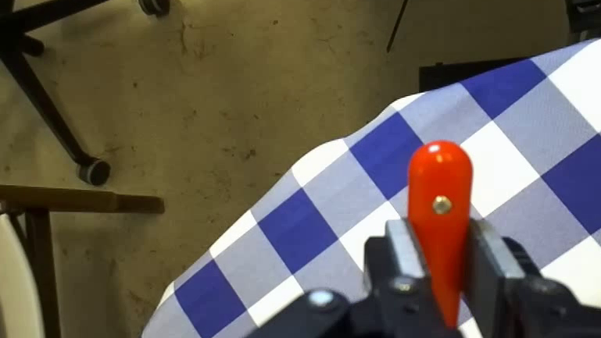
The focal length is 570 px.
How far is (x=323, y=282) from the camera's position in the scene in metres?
0.376

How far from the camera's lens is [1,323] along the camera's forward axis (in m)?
0.865

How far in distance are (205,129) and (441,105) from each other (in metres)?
1.002

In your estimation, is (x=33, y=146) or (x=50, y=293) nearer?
(x=50, y=293)

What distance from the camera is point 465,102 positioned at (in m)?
0.356

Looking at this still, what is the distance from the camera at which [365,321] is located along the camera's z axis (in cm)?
11.7

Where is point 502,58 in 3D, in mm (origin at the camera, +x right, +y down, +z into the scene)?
(393, -214, 1103)

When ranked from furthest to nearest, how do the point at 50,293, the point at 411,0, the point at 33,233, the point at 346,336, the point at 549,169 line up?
1. the point at 411,0
2. the point at 33,233
3. the point at 50,293
4. the point at 549,169
5. the point at 346,336

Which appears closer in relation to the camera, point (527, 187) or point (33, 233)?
point (527, 187)

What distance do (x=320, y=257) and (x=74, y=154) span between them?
1085 mm

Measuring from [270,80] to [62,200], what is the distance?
494 mm

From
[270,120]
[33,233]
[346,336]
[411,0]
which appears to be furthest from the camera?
[270,120]

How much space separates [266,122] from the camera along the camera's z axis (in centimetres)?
126.3

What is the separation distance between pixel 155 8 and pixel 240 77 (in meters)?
0.258

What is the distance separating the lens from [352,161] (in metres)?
0.379

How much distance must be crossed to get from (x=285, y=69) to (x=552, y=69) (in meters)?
0.951

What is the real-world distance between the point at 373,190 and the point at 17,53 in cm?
120.4

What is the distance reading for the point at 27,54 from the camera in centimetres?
148.0

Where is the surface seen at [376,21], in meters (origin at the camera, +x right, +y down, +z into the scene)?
(0.159, -0.307, 1.200)

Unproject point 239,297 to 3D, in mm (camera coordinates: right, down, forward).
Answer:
(-42, 89, 397)

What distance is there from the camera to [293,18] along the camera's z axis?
126.7cm

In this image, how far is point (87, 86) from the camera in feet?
4.749

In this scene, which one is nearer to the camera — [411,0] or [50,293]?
[50,293]
